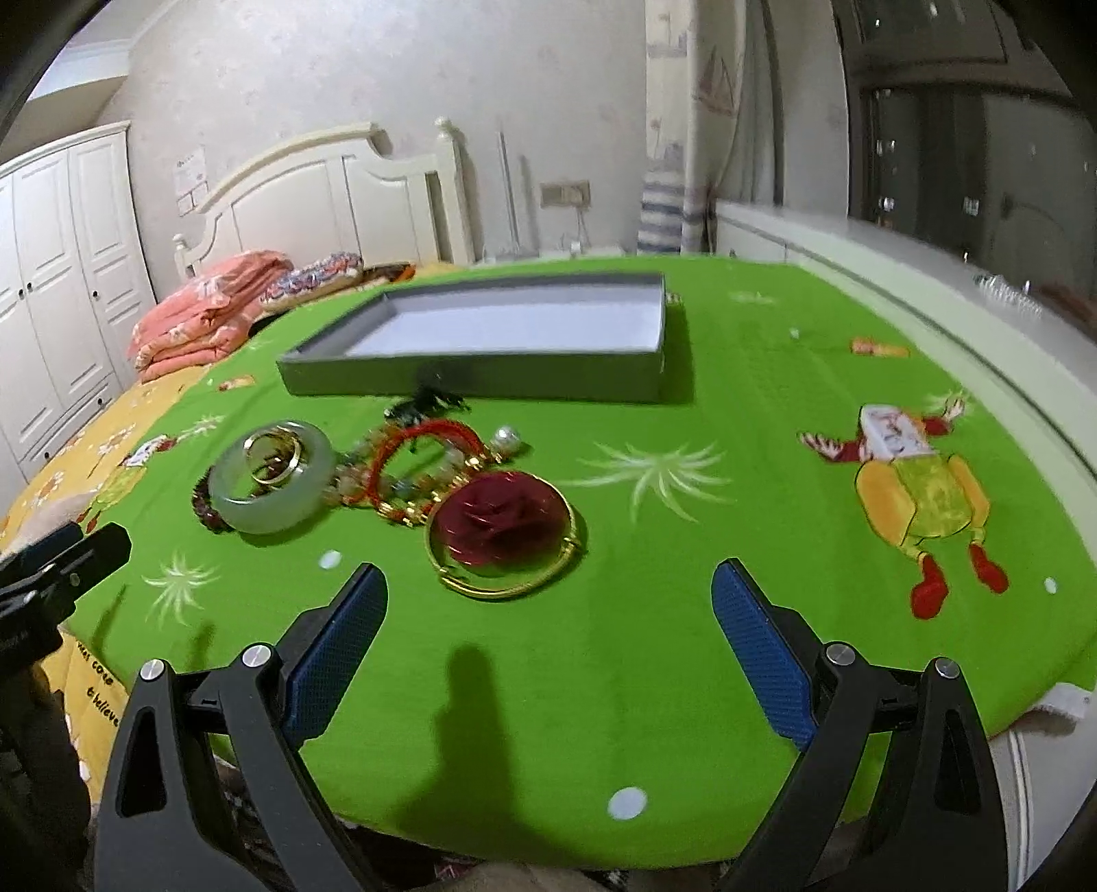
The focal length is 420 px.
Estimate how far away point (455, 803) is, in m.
0.088
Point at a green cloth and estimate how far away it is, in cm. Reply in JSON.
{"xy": [489, 729], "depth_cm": 10.7}
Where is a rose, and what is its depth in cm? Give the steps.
Location: (504, 519)
Endpoints: (448, 548), (555, 491)
Size in pixels = sqrt((555 - 448)**2 + (548 - 491)**2) = 121 px
Physical size ~ 4.8 cm
Distance from the camera = focal length * physical size / size in pixels = 420 * 4.8 / 121 = 16.7 cm
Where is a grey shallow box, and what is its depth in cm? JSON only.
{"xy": [581, 335], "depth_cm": 31.3}
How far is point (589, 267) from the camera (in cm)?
49.5
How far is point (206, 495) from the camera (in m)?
0.206
